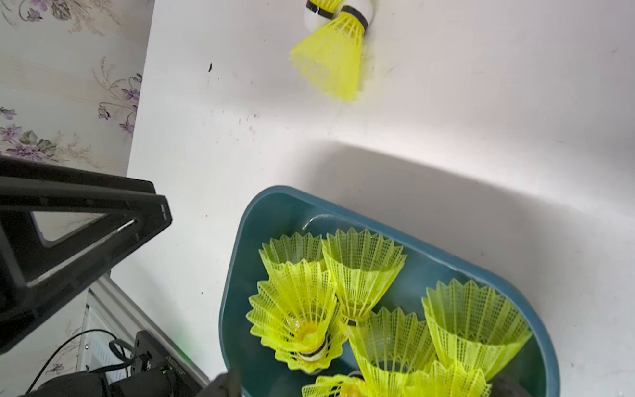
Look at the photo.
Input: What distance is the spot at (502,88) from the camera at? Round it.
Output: Depth: 21 cm.
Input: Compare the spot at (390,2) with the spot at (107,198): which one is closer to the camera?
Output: That would be the spot at (107,198).
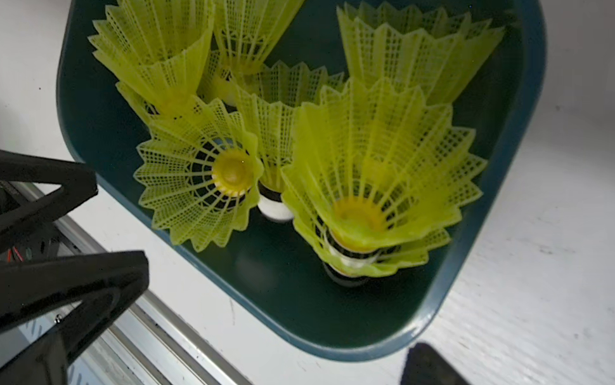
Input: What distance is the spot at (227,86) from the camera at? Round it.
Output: Depth: 22 cm.
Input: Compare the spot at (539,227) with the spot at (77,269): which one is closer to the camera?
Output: That would be the spot at (77,269).
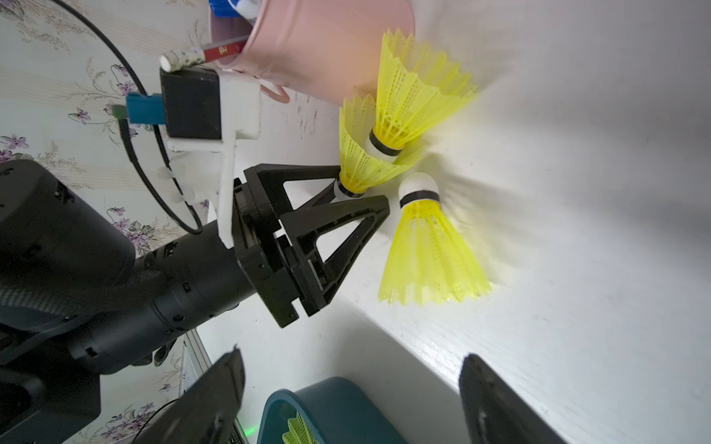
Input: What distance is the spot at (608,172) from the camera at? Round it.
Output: Depth: 13 cm.
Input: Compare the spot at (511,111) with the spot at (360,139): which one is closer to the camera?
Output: That would be the spot at (511,111).
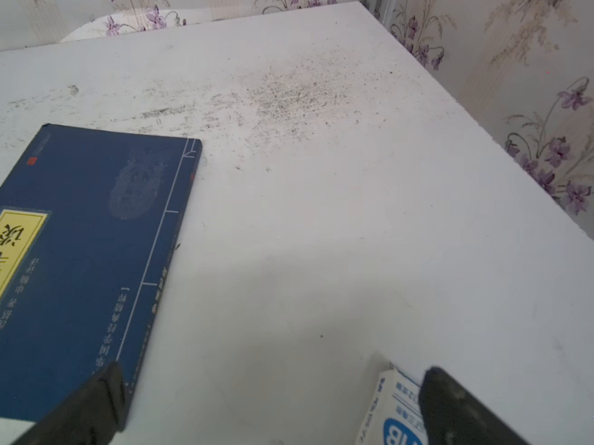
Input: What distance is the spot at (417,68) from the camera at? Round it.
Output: Depth: 35 cm.
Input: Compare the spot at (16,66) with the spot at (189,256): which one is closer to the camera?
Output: That would be the spot at (189,256).
